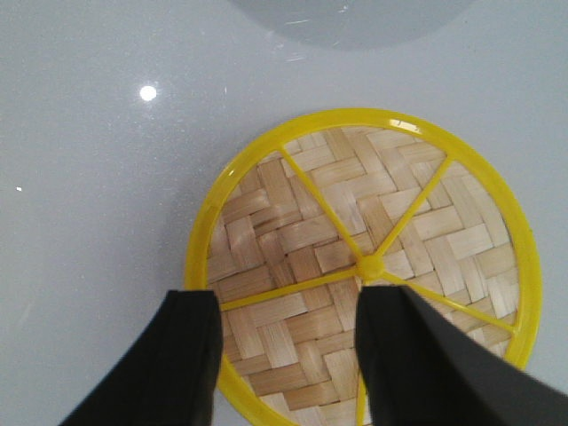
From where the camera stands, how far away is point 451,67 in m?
0.328

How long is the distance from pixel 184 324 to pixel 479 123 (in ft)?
0.948

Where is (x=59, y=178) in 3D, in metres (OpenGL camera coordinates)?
(-0.156, 0.017, -0.310)

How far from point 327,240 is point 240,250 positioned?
54mm

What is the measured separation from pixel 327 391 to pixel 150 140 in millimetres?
206

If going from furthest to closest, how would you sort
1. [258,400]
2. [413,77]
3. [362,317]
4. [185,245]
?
[413,77], [185,245], [258,400], [362,317]

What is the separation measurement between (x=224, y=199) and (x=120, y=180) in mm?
82

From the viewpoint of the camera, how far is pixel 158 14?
33.9cm

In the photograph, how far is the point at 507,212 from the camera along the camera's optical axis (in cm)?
28.3

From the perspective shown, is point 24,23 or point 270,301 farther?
point 24,23

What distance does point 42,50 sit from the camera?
33.2cm

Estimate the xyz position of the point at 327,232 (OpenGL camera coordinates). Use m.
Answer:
(0.028, -0.018, -0.263)

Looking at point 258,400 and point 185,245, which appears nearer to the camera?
point 258,400

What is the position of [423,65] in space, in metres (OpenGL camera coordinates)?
(0.107, 0.103, -0.329)

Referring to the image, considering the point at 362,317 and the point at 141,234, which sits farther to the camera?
the point at 141,234

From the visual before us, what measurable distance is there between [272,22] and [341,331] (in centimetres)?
23.2

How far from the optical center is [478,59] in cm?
33.0

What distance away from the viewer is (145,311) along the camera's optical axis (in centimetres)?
29.0

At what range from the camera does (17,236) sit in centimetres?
30.1

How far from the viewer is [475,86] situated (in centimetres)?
32.5

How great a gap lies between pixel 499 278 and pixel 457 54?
0.169m

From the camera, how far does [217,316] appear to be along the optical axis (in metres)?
0.108

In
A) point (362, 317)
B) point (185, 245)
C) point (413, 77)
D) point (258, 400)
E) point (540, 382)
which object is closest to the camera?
point (540, 382)
